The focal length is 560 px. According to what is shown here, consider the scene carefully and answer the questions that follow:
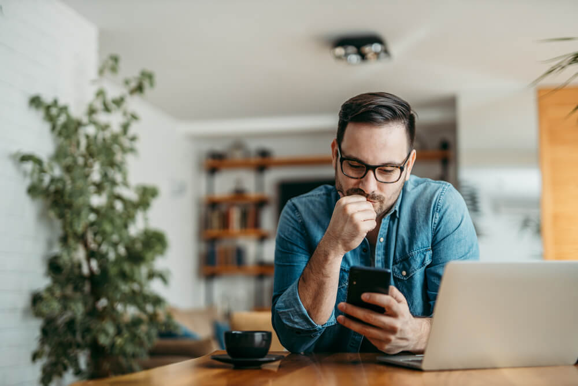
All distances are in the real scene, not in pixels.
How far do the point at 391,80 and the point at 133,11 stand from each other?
231cm

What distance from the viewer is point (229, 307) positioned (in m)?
6.48

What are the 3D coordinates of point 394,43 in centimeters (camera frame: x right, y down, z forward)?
(74, -104, 394)

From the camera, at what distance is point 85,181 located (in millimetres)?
2957

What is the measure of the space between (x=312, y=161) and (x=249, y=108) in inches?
41.6

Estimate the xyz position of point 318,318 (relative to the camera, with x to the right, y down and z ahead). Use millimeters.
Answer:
(68, 292, 1312)

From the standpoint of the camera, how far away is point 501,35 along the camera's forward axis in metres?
3.75

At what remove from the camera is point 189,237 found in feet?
21.4

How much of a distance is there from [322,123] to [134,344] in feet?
11.8

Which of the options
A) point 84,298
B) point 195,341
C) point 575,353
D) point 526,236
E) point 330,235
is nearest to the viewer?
point 575,353

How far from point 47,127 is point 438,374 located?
2656 mm

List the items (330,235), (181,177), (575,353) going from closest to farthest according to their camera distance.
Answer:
(575,353), (330,235), (181,177)

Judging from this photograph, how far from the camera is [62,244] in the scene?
2.94 metres

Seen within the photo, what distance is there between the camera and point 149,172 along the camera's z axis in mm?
5527

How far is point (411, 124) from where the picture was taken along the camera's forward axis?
1516 mm

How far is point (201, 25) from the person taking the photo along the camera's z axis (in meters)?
3.61

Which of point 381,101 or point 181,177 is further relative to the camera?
point 181,177

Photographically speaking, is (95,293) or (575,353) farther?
(95,293)

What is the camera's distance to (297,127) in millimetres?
6184

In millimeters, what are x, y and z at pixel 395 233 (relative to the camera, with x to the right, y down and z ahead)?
(283, 108, 1509)

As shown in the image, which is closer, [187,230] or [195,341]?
[195,341]

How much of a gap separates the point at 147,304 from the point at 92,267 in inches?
14.2

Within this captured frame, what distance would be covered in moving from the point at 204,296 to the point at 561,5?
4.79 metres
